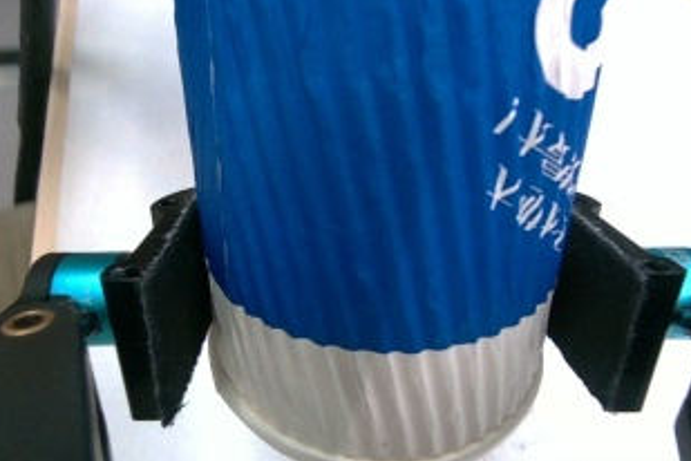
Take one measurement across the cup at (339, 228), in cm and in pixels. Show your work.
Actual span ≈ 6.0 cm
Opposite edges: (204, 228), (566, 228)
Span in the image = 566 − 204 = 362 px
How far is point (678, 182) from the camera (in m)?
0.288
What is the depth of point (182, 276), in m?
0.089
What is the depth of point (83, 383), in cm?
6.0
